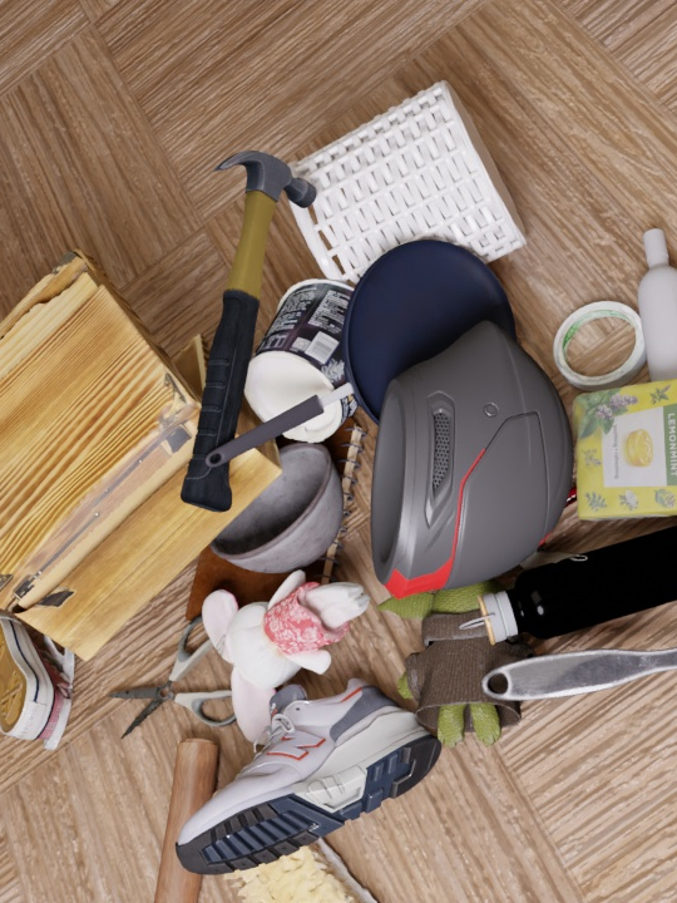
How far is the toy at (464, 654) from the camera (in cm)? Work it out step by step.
Endpoints: (455, 589), (488, 746)
Actual size ≈ 14.3 cm
Size in pixels = sqrt((488 - 455)^2 + (746 - 589)^2) = 160 px
Focal length ≈ 1150 px
Depth = focal length * actual size / size in pixels = 1150 * 14.3 / 160 = 102.8 cm
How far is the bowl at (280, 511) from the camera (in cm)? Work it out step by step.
Endpoints: (327, 449), (240, 568)
Actual size ≈ 14.3 cm
Size in pixels = sqrt((327 - 240)^2 + (568 - 449)^2) = 147 px
Depth = focal length * actual size / size in pixels = 1150 * 14.3 / 147 = 111.9 cm
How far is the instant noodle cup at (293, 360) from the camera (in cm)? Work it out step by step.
Endpoints: (305, 280), (305, 442)
Actual size ≈ 15.9 cm
Size in pixels = 442 - 280 = 162 px
Depth = focal length * actual size / size in pixels = 1150 * 15.9 / 162 = 112.9 cm
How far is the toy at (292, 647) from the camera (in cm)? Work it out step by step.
Endpoints: (363, 587), (240, 729)
Actual size ≈ 17.7 cm
Size in pixels = sqrt((363 - 240)^2 + (729 - 587)^2) = 188 px
Depth = focal length * actual size / size in pixels = 1150 * 17.7 / 188 = 108.3 cm
